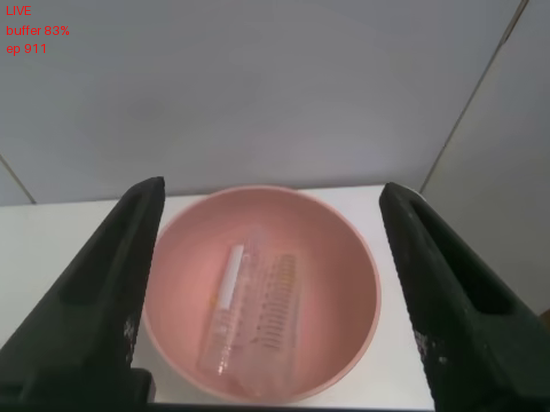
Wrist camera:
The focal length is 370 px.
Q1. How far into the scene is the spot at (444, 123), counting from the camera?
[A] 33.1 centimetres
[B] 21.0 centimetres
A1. A

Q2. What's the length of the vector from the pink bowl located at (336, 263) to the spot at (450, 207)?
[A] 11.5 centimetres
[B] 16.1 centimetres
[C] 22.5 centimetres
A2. C

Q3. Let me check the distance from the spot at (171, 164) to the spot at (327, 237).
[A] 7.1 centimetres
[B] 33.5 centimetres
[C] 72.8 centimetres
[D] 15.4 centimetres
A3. D

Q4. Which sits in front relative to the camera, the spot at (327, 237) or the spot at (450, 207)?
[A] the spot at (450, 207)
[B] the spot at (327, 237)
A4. B

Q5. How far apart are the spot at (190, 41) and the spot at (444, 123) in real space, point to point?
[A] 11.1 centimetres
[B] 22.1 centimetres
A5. B

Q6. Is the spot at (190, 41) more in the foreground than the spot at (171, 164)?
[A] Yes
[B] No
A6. A

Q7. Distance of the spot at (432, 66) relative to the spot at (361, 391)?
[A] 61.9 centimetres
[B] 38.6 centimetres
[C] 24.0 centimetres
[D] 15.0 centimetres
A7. C

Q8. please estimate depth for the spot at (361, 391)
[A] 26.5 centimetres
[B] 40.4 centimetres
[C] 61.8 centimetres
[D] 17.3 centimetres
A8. A

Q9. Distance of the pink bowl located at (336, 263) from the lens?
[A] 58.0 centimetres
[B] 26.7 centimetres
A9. B

